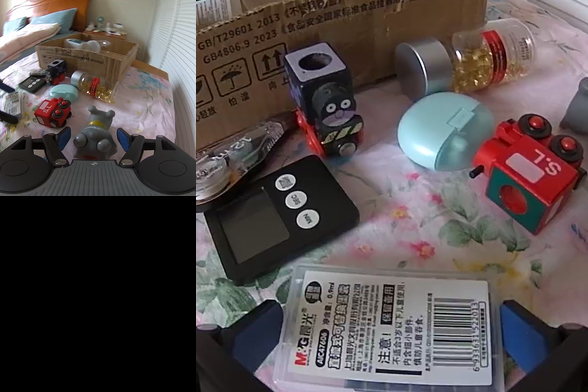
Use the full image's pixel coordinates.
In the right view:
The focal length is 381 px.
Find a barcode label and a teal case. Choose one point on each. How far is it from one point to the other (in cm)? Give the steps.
Barcode label: pixel (391, 332), depth: about 14.5 cm
Teal case: pixel (444, 131), depth: about 19.5 cm
Difference across the image: about 9.5 cm
Depth difference = 19.5 - 14.5 = 5.0 cm
Straight-line distance = sqrt(difference across the image^2 + depth difference^2) = sqrt(9.5^2 + 5.0^2) = 10.7 cm
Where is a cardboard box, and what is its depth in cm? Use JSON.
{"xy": [294, 42], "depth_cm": 19.4}
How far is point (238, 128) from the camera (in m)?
0.22
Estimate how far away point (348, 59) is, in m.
0.22
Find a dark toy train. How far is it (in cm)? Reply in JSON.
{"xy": [327, 103], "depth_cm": 17.8}
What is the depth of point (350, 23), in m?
0.20
